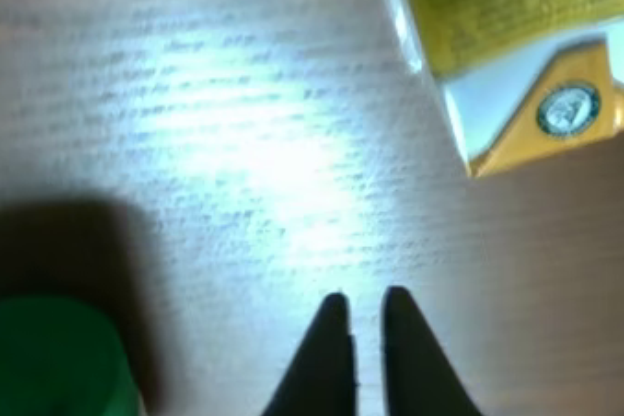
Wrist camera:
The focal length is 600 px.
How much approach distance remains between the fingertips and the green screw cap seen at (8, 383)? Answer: The green screw cap seen at (8, 383) is 3.7 cm ahead.
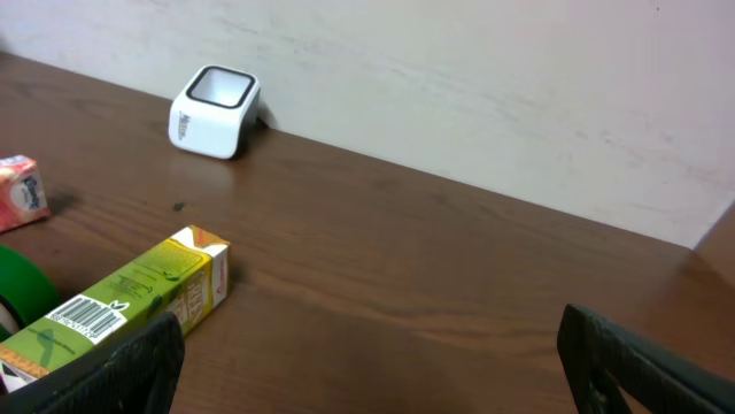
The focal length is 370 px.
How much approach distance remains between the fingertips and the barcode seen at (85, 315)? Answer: The barcode seen at (85, 315) is 8.1 cm ahead.
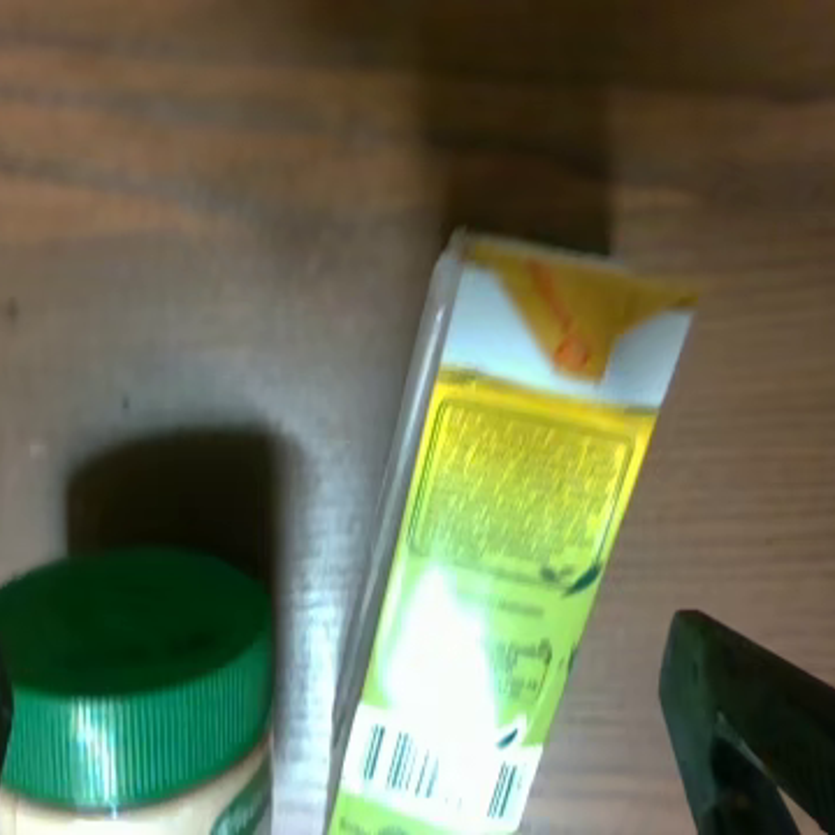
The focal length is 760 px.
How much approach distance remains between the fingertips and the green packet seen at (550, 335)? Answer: The green packet seen at (550, 335) is 4.7 cm ahead.
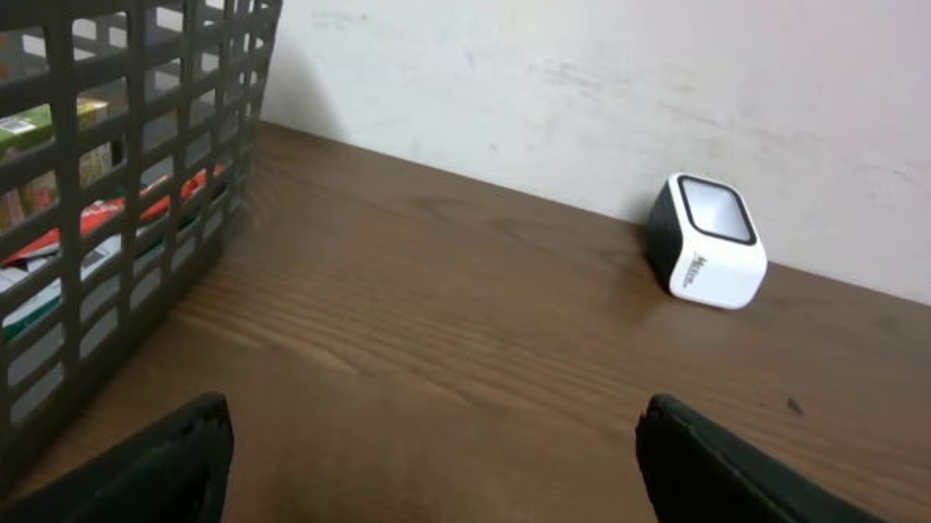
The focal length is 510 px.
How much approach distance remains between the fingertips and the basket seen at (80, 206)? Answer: The basket seen at (80, 206) is 10.1 cm ahead.
